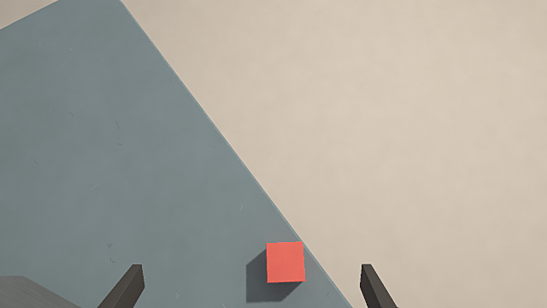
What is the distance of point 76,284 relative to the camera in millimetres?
227

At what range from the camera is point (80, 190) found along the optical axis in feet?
0.837

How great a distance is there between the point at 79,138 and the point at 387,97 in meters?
1.199

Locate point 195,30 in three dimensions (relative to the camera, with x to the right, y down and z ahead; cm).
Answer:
(-37.8, -59.8, 144.7)

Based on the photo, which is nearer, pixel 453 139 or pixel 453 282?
pixel 453 282

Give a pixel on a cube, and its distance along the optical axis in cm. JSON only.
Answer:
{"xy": [285, 262], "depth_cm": 20.1}

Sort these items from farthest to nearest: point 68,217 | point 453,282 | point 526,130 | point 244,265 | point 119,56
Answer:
point 526,130
point 453,282
point 119,56
point 68,217
point 244,265

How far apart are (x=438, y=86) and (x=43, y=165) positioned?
4.496 ft

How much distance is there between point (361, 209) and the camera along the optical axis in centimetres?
108.3

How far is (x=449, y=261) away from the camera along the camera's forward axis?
100.3 cm

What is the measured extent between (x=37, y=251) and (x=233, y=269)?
158 millimetres

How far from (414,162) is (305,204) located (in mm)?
450

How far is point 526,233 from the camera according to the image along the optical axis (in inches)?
40.27

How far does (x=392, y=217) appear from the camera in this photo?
41.97 inches

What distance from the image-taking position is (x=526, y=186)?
108.4 cm

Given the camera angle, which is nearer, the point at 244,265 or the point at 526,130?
the point at 244,265

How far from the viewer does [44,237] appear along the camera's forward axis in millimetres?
241

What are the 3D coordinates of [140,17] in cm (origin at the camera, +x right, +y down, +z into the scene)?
(-66.6, -68.3, 149.7)
